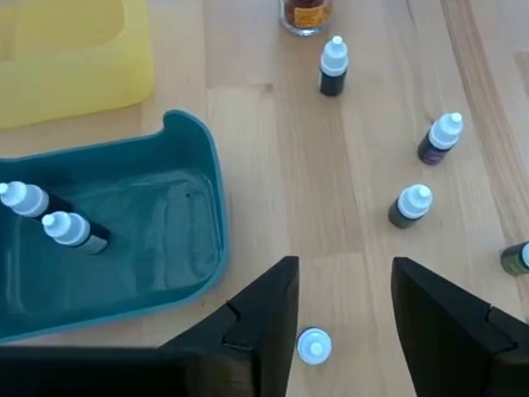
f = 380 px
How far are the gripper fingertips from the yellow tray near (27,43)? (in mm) 315 millimetres
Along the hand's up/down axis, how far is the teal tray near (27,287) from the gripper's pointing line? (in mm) 70 millimetres down
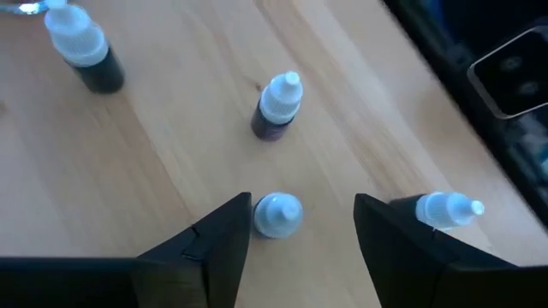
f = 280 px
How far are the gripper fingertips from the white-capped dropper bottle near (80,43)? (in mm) 106 millimetres
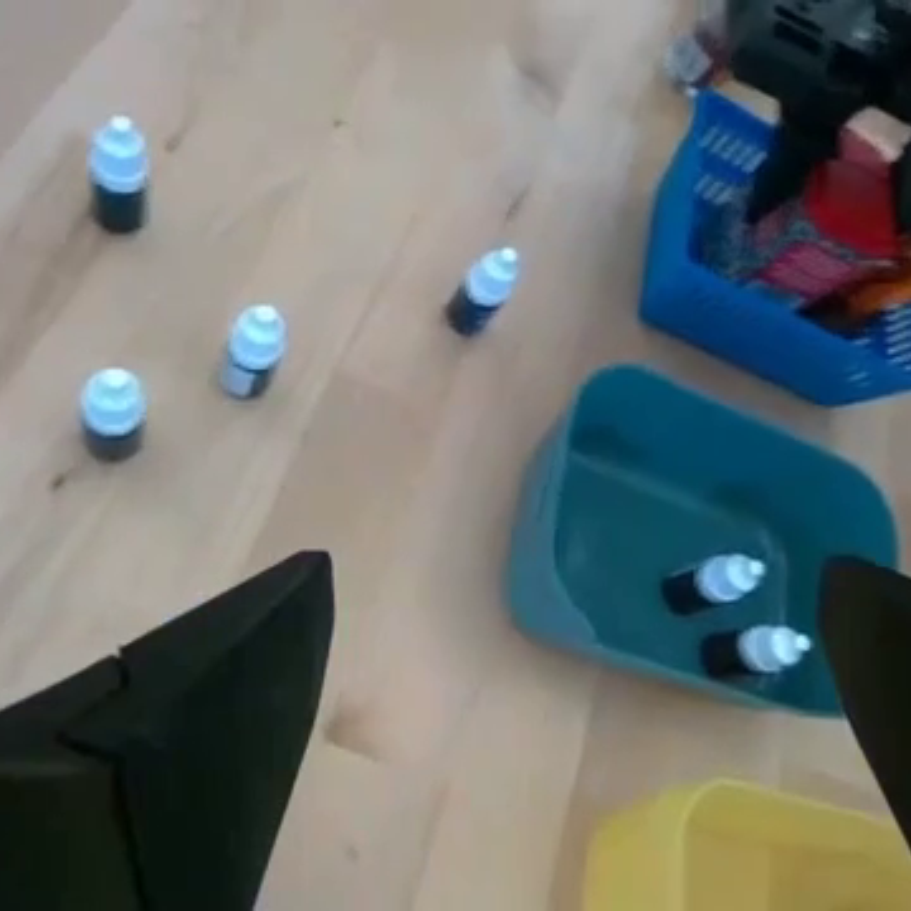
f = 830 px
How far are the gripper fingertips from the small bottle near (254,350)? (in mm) 197 millimetres
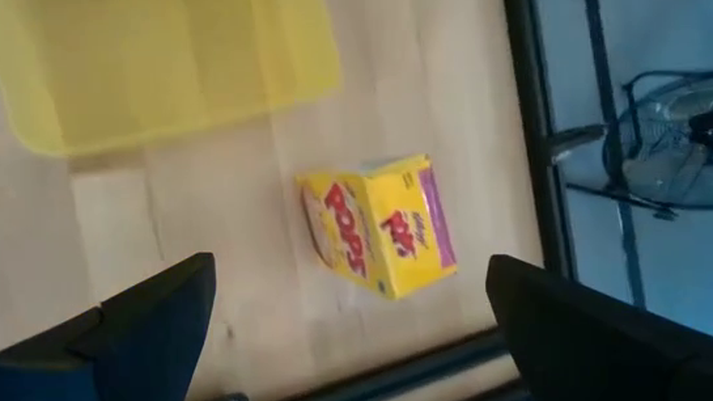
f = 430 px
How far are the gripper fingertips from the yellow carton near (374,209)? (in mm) 109 millimetres
